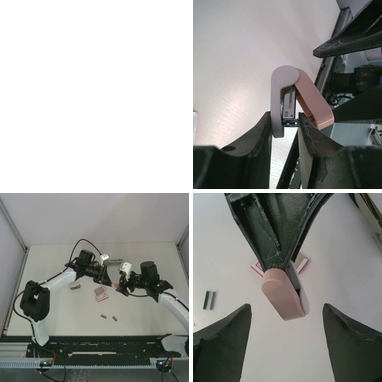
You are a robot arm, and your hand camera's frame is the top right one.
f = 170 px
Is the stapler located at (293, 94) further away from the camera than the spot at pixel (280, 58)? No
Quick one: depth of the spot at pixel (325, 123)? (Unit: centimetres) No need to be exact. 13 cm
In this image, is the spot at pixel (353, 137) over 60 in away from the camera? No
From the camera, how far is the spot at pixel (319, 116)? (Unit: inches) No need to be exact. 5 in
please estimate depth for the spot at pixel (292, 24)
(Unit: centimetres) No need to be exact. 40 cm
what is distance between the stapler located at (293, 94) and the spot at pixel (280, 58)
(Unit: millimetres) 233 mm
